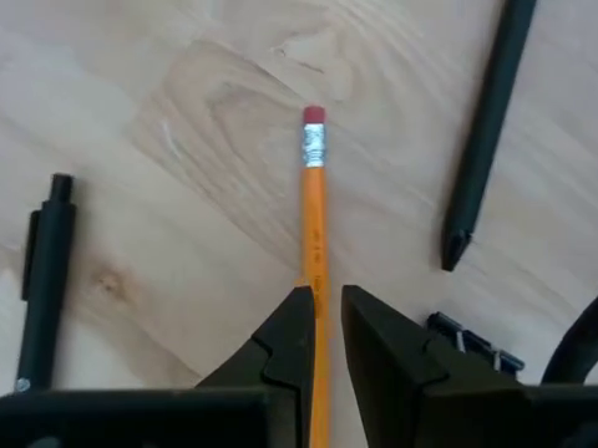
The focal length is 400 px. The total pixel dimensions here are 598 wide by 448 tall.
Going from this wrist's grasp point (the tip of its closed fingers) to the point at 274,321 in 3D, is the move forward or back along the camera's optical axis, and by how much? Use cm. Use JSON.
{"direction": "back", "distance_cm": 2.8}

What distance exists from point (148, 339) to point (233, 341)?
0.03m

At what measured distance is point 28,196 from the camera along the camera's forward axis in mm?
132

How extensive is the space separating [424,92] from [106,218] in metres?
0.11

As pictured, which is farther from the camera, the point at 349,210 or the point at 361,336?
the point at 349,210

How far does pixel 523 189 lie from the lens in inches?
5.37

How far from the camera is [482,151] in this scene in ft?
0.43

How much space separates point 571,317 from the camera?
135 millimetres

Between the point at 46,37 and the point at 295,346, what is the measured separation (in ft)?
0.45

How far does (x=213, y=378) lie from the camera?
0.06m

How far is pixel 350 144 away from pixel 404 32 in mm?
43

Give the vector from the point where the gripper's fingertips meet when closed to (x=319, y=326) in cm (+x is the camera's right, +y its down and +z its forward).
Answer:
(0.0, 1.3, 2.2)

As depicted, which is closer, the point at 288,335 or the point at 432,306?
the point at 288,335

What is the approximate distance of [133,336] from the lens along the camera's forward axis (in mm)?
130

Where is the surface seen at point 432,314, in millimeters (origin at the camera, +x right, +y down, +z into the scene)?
(44, 30, 133)

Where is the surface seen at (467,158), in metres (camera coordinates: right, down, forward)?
(0.055, -0.021, 0.133)

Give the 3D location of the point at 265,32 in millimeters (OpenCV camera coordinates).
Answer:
(-11, -65, 137)

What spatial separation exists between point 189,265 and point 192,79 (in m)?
0.06

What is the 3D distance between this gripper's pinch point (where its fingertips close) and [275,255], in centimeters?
2.9

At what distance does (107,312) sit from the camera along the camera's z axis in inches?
5.14

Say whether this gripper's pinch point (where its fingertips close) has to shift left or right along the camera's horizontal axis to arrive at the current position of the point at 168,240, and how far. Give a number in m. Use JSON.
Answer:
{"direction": "left", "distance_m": 0.050}

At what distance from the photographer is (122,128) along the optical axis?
0.13 metres

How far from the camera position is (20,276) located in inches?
5.12

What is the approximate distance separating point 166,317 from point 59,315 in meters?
0.03

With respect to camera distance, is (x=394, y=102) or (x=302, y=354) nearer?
(x=302, y=354)
